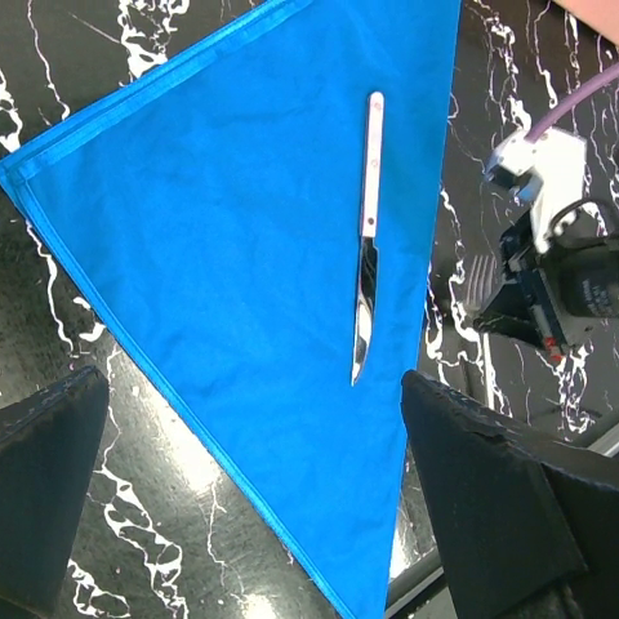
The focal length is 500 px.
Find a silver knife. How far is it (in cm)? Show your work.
Position in the image: (366, 274)
Opposite edges: (361, 371), (378, 91)
Apparent span = √((378 − 361)² + (371 − 91)²) = 281 px
Real span ≈ 22.7 cm
Depth = focal length × real span / apparent span = 500 × 22.7 / 281 = 40.4 cm
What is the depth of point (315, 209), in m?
0.390
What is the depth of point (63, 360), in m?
0.318
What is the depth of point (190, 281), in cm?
34.9
